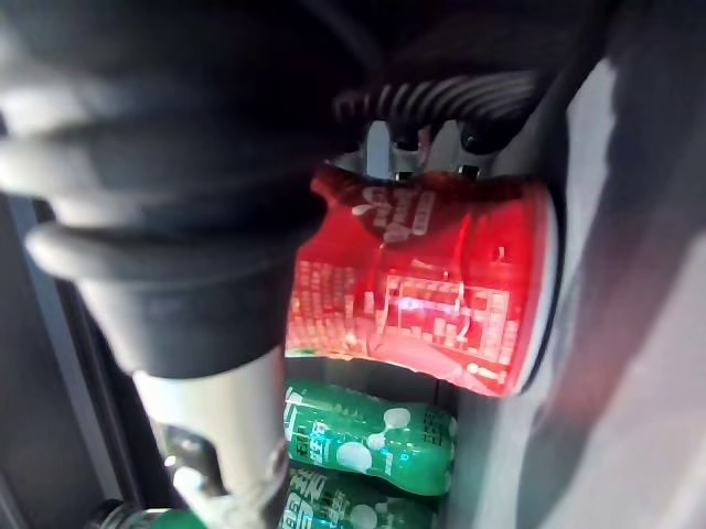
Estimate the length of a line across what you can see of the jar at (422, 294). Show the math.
True size ≈ 5.8 cm
Opposite edges: (411, 369), (442, 173)
Apparent size = √((442 - 411)² + (369 - 173)²) = 198 px
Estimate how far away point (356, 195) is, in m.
0.096
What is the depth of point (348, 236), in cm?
9.1
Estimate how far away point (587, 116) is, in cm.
7.0
